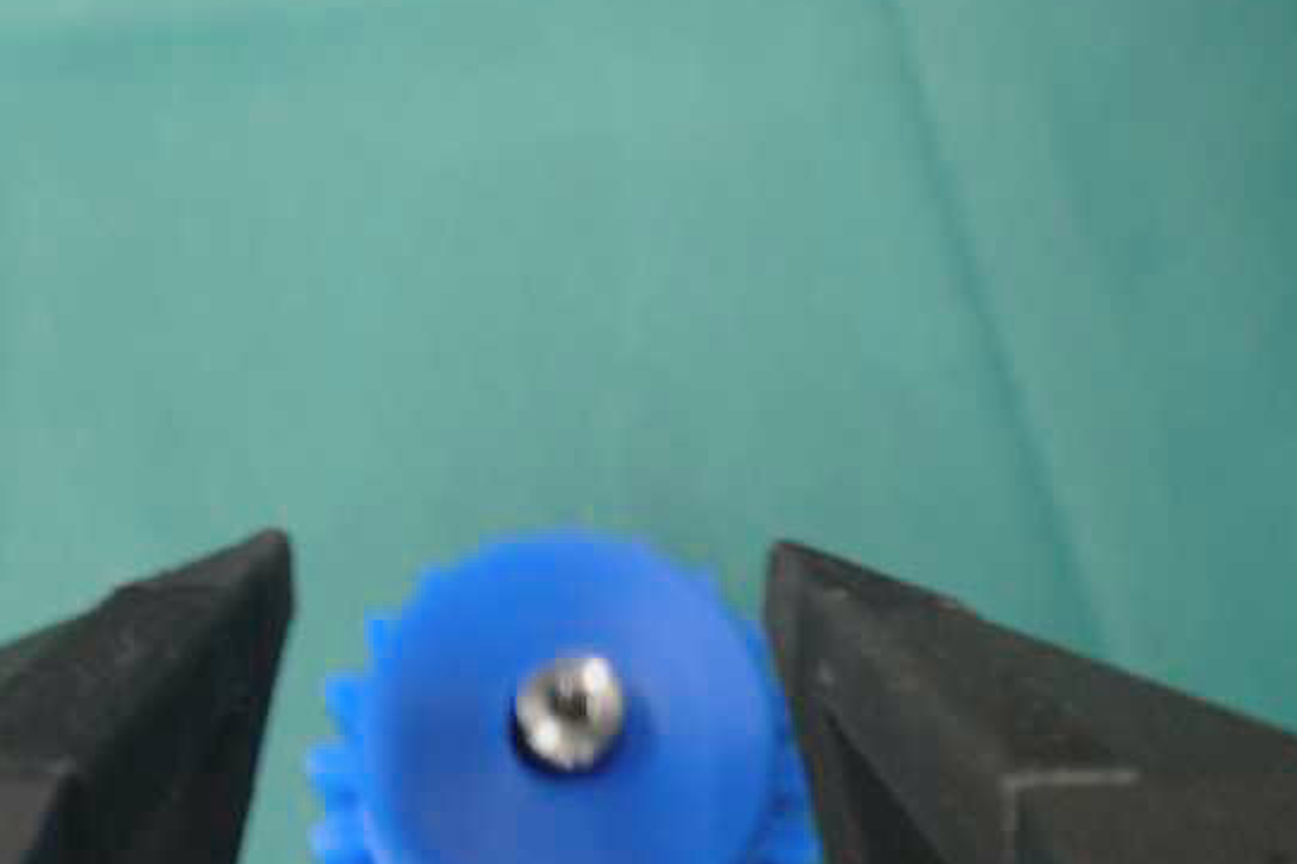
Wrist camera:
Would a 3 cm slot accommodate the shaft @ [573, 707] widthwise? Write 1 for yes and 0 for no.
1
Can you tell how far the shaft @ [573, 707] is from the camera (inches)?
7.1 in
